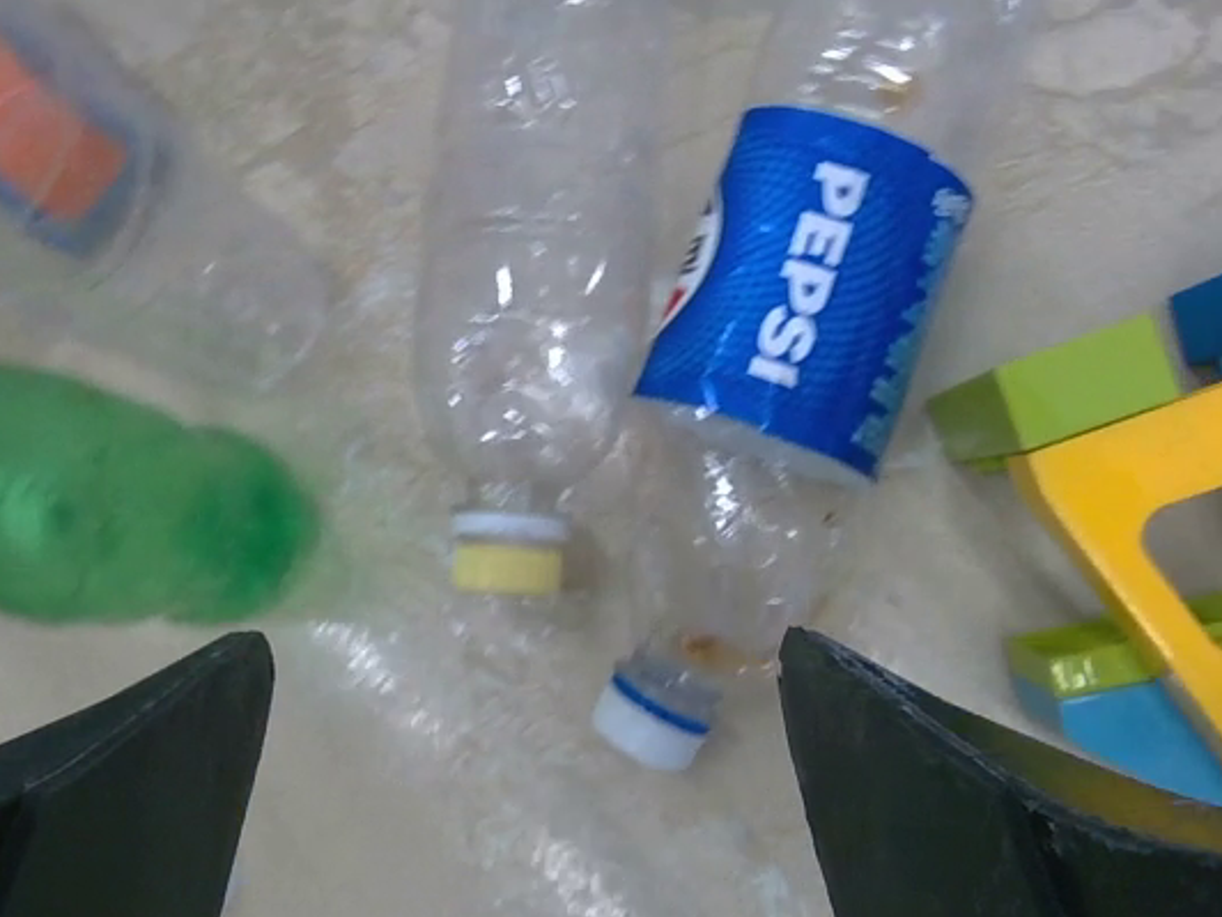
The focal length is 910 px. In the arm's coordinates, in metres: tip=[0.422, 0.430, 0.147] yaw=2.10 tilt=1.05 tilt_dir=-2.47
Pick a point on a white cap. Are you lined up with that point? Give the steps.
White cap: pixel (653, 736)
Where the gripper would land if lowered straight down: (614, 665)
Offset right in the picture ~ 0.010 m
Offset up in the picture ~ -0.019 m
Picture right, in the arm's axes = (cos(yaw), sin(yaw)) = (cos(2.10), sin(2.10)) = (-0.505, 0.863)
Picture up, in the arm's axes = (-sin(yaw), cos(yaw)) = (-0.863, -0.505)
Move = offset right * picture right + offset up * picture up = 0.010 * (-0.505, 0.863) + (-0.019) * (-0.863, -0.505) = (0.011, 0.018) m
Goal = tip + move = (0.422, 0.430) + (0.011, 0.018) = (0.433, 0.448) m
Distance to move = sqrt(0.011**2 + 0.018**2) = 0.021 m
Lined up (within 0.02 m)? 0.021 >= 0.02, so no
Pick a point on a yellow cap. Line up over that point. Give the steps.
Yellow cap: pixel (490, 566)
Where the gripper would land if lowered straight down: (614, 665)
Offset right in the picture ~ -0.028 m
Offset up in the picture ~ 0.025 m
Picture right, in the arm's axes = (cos(yaw), sin(yaw)) = (cos(2.10), sin(2.10)) = (-0.505, 0.863)
Picture up, in the arm's axes = (-sin(yaw), cos(yaw)) = (-0.863, -0.505)
Move = offset right * picture right + offset up * picture up = -0.028 * (-0.505, 0.863) + 0.025 * (-0.863, -0.505) = (-0.007, -0.037) m
Goal = tip + move = (0.422, 0.430) + (-0.007, -0.037) = (0.415, 0.393) m
Distance to move = sqrt((-0.007)**2 + (-0.037)**2) = 0.038 m
Already lined up (within 0.02 m)? 0.038 >= 0.02, so no
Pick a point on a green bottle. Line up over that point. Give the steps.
Green bottle: pixel (35, 495)
Where the gripper would land if lowered straight down: (614, 665)
Offset right in the picture ~ -0.104 m
Offset up in the picture ~ 0.033 m
Picture right, in the arm's axes = (cos(yaw), sin(yaw)) = (cos(2.10), sin(2.10)) = (-0.505, 0.863)
Picture up, in the arm's axes = (-sin(yaw), cos(yaw)) = (-0.863, -0.505)
Move = offset right * picture right + offset up * picture up = -0.104 * (-0.505, 0.863) + 0.033 * (-0.863, -0.505) = (0.024, -0.106) m
Goal = tip + move = (0.422, 0.430) + (0.024, -0.106) = (0.446, 0.324) m
Distance to move = sqrt(0.024**2 + (-0.106)**2) = 0.109 m
Already lined up (within 0.02 m)? 0.109 >= 0.02, so no
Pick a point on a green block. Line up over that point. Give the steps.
Green block: pixel (1106, 375)
Where the gripper would land if lowered straight down: (614, 665)
Offset right in the picture ~ 0.111 m
Offset up in the picture ~ 0.058 m
Picture right, in the arm's axes = (cos(yaw), sin(yaw)) = (cos(2.10), sin(2.10)) = (-0.505, 0.863)
Picture up, in the arm's axes = (-sin(yaw), cos(yaw)) = (-0.863, -0.505)
Move = offset right * picture right + offset up * picture up = 0.111 * (-0.505, 0.863) + 0.058 * (-0.863, -0.505) = (-0.106, 0.067) m
Goal = tip + move = (0.422, 0.430) + (-0.106, 0.067) = (0.316, 0.497) m
Distance to move = sqrt((-0.106)**2 + 0.067**2) = 0.125 m
Already lined up (within 0.02 m)? 0.125 >= 0.02, so no
